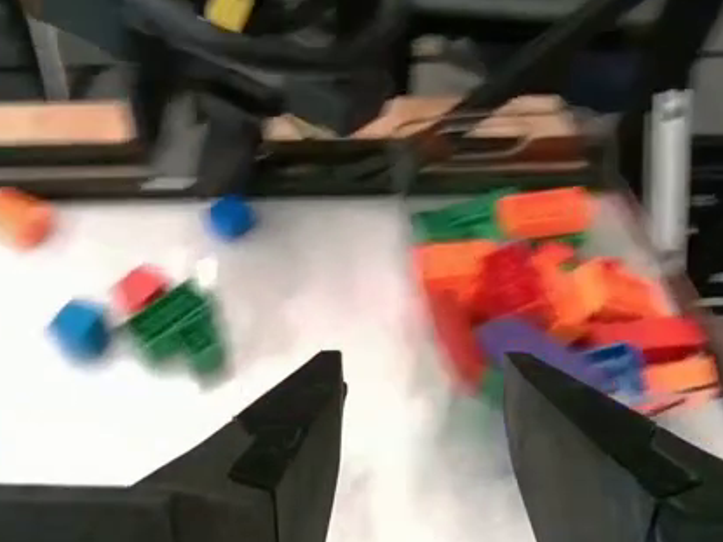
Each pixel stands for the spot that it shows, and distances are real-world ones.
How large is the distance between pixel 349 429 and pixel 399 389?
0.047 m

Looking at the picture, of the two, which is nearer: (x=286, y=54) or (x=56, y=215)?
(x=286, y=54)

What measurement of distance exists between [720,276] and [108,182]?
0.649m

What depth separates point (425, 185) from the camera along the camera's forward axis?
0.523 meters

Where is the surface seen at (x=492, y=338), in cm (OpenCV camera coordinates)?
(7.3, 3.8, 31.6)

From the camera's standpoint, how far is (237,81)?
243 mm

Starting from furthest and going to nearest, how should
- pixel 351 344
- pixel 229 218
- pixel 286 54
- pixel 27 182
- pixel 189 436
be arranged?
pixel 27 182 → pixel 229 218 → pixel 351 344 → pixel 189 436 → pixel 286 54

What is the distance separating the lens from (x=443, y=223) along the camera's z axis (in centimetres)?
46.1

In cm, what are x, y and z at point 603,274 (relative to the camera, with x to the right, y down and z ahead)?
(15.1, 0.2, 35.2)

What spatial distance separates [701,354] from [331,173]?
33.9cm

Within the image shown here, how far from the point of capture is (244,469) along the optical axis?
0.206 feet

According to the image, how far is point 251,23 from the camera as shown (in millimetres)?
238

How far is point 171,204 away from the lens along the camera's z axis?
1.740 feet

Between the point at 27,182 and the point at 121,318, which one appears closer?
the point at 121,318

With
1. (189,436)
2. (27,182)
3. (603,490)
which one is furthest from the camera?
(27,182)

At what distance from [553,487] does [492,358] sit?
9.28 inches

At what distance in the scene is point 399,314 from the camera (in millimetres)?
445

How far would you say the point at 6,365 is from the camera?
0.409 metres

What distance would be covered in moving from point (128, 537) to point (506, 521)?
1.142 feet

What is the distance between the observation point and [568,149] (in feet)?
1.751

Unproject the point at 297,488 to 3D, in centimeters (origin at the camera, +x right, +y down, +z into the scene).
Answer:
(-0.8, 2.7, 7.0)

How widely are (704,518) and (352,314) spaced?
39.7 centimetres

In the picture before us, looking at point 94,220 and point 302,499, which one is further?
point 94,220
